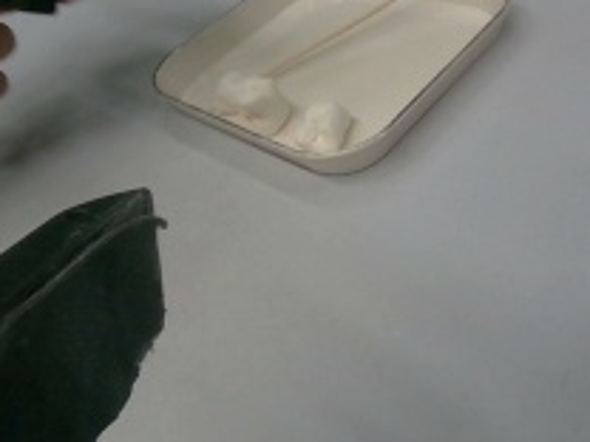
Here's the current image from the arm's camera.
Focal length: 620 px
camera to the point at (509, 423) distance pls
The camera is 6.9 in from the point at (509, 423).
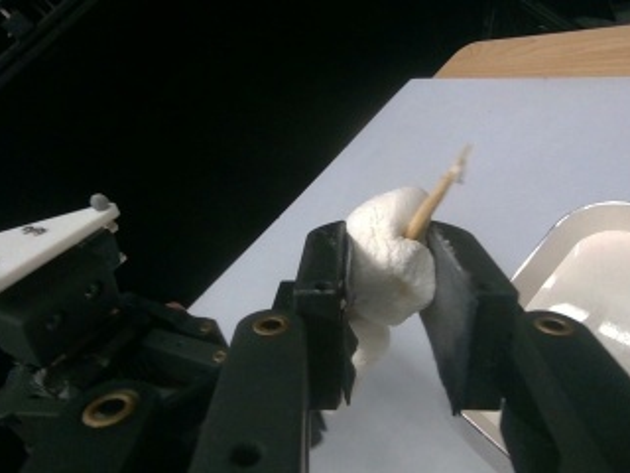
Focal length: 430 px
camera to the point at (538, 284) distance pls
The camera is 9.7 in from the point at (538, 284).
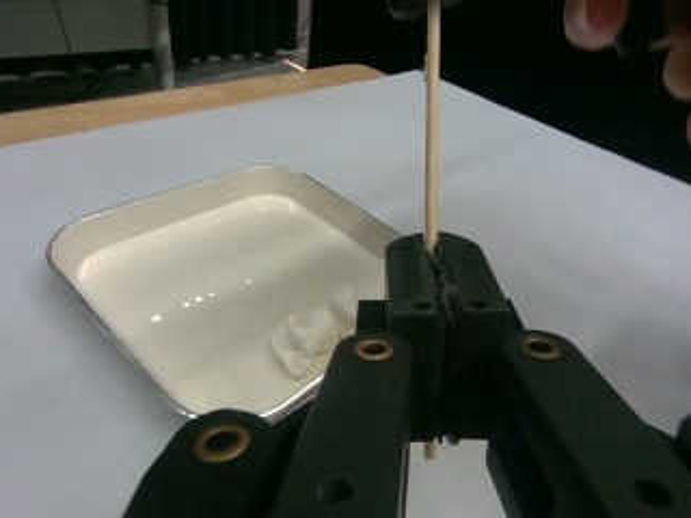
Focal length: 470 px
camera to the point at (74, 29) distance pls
The camera is 60.2 in from the point at (74, 29).
